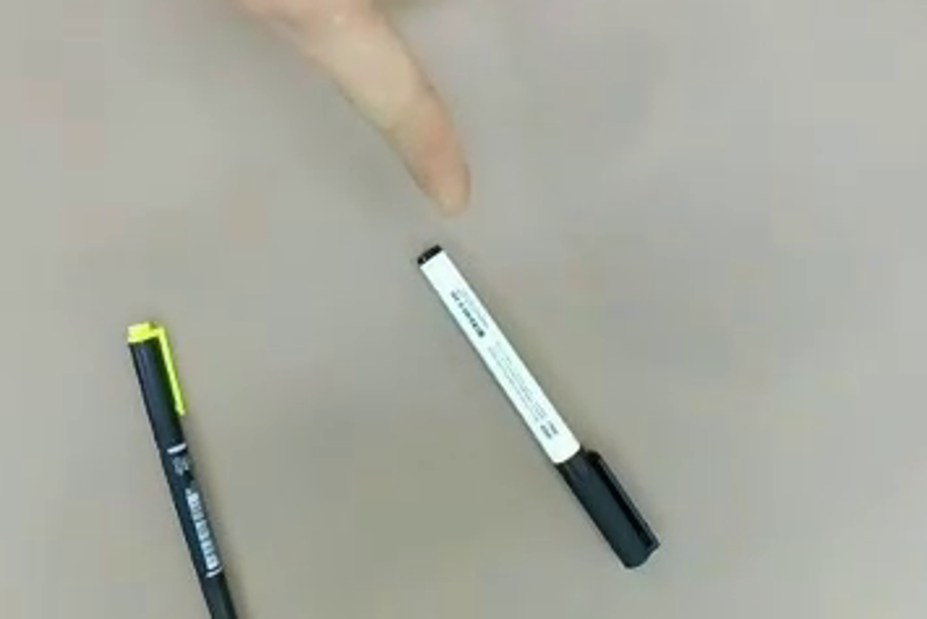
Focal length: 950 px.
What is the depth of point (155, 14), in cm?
30.8
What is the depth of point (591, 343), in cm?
32.6
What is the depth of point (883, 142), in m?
0.294
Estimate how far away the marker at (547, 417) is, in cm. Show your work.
Actual size ≈ 13.7 cm
Edges: (430, 248), (646, 559)
Apparent size = √((646 − 430)² + (559 − 248)²) = 379 px
Distance from the camera = focal length × actual size ÷ apparent size = 950 × 13.7 ÷ 379 = 34.3 cm
